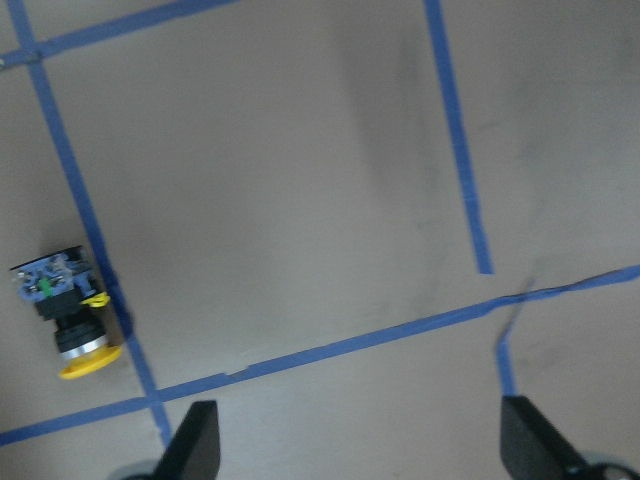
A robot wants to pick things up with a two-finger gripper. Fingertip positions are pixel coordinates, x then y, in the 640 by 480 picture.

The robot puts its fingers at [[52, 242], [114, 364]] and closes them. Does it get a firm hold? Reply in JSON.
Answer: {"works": true}

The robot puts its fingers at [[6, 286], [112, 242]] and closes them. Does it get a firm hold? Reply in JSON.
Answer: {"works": true}

